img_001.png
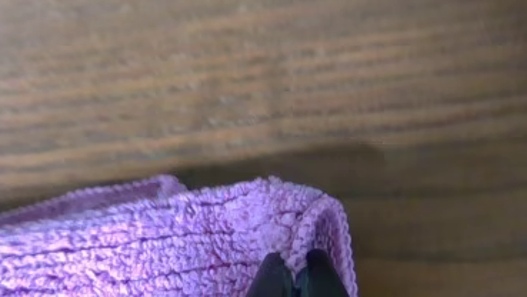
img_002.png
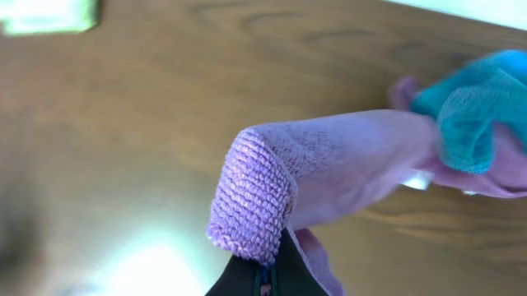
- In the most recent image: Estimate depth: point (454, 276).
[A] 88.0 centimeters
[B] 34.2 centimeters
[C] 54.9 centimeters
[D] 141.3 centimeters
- B
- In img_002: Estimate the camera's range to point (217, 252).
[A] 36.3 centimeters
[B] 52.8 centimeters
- A
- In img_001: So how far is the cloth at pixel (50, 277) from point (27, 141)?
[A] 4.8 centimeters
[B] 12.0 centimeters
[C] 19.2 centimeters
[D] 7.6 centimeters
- A
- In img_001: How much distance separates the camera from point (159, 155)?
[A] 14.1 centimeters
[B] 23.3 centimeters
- A
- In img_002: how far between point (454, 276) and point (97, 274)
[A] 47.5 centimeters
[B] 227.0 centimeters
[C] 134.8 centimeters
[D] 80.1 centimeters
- A
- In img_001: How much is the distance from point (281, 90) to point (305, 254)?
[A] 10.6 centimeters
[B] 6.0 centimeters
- B
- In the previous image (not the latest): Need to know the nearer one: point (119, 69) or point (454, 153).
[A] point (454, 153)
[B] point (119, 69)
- A
